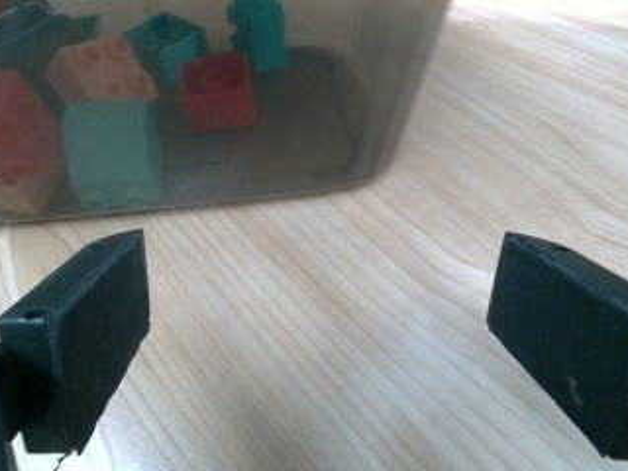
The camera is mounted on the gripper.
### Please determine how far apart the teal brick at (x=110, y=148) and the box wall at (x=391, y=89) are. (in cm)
It comes to 9.8 cm.

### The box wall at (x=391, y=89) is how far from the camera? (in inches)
The box wall at (x=391, y=89) sits about 5.7 in away.

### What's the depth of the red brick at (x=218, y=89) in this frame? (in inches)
5.1 in or so.

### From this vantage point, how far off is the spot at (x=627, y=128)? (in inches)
I'd estimate 8.6 in.

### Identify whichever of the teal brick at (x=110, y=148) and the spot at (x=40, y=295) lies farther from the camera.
The more distant is the teal brick at (x=110, y=148).

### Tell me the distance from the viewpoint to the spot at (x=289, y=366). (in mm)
Its depth is about 137 mm.

